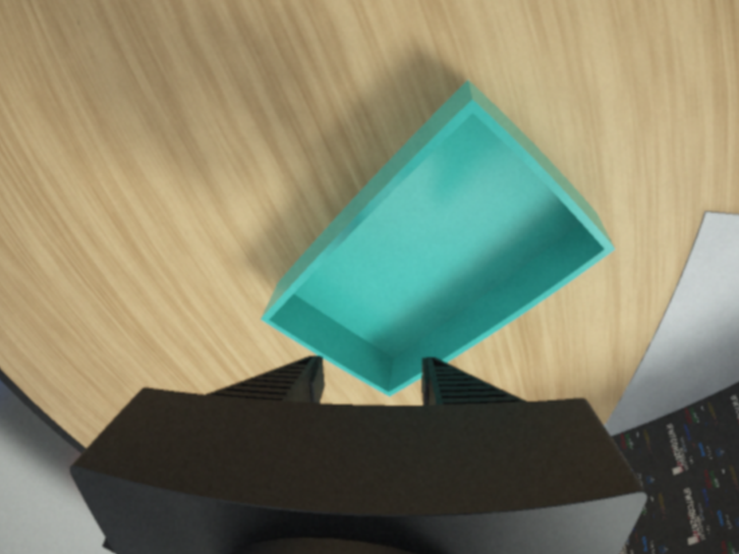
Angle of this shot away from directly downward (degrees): 41 deg
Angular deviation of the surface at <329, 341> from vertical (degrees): 0 deg
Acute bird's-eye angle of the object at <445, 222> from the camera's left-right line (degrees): 52 deg
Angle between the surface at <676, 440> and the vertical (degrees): 0 deg
